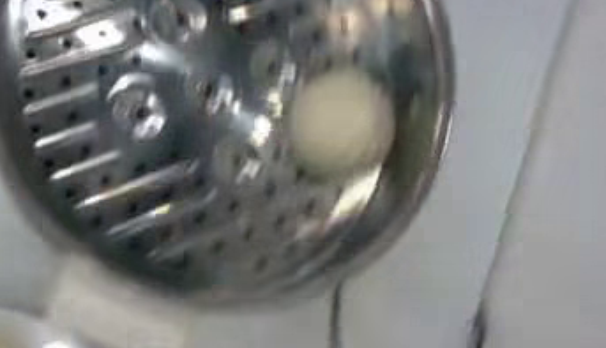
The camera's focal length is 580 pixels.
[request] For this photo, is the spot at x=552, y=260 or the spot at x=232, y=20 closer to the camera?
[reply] spot at x=232, y=20
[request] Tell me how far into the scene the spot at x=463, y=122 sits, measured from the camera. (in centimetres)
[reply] 65.5
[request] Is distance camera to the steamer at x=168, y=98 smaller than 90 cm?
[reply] Yes
